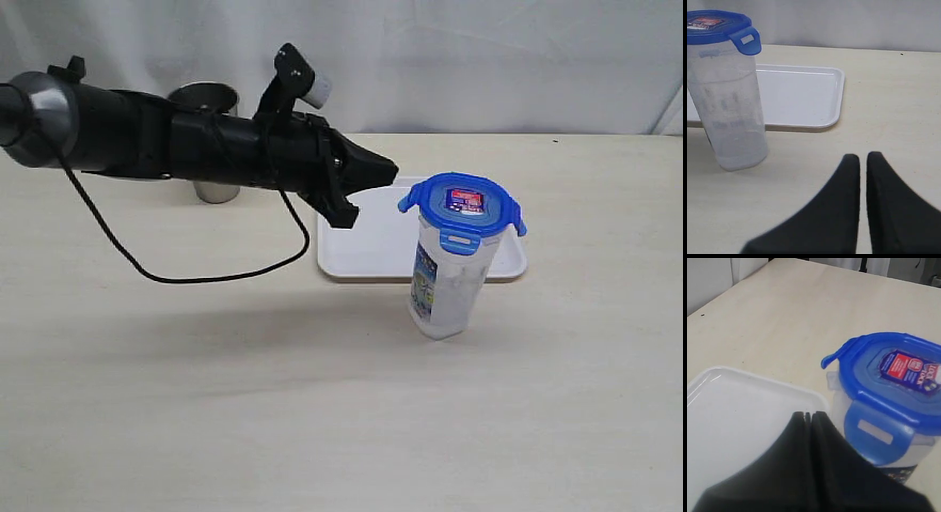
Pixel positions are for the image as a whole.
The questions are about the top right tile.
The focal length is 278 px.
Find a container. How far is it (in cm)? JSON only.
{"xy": [729, 108], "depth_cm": 31.2}
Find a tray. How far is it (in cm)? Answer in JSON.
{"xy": [799, 96], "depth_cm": 52.1}
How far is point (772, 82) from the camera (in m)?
0.558
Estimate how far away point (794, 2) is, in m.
0.671
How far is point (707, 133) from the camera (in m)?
0.335
